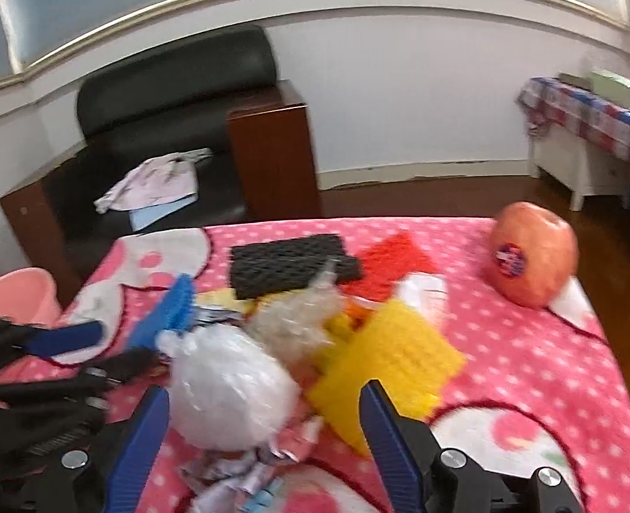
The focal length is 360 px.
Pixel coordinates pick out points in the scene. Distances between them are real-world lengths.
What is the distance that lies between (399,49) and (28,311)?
154.8 cm

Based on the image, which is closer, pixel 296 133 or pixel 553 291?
pixel 553 291

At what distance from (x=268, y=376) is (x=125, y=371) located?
0.262 ft

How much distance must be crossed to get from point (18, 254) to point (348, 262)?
5.014 feet

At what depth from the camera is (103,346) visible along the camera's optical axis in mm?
273

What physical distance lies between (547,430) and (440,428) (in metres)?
0.075

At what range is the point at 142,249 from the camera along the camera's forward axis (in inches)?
15.53

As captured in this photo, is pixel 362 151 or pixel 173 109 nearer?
pixel 173 109

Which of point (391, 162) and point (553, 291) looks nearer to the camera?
point (553, 291)

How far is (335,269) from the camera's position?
0.810 ft

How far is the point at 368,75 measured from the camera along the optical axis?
1.383 meters

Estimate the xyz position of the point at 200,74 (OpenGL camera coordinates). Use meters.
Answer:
(-0.390, 0.678, -1.140)

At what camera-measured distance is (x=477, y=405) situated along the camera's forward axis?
7.70 inches

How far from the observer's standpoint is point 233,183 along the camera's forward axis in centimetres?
92.8

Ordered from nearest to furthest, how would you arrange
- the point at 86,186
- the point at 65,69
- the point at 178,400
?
the point at 178,400
the point at 86,186
the point at 65,69

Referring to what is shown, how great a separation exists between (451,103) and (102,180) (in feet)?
4.861

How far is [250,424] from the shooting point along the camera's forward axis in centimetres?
14.3

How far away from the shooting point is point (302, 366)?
0.212m

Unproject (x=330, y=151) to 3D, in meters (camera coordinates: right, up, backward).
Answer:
(0.078, 0.473, -1.579)

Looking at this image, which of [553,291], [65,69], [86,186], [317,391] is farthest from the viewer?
[65,69]

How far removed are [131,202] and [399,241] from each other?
0.818 metres

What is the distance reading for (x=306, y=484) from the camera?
6.63 inches

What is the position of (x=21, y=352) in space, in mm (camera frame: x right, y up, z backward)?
(-174, -54, -155)
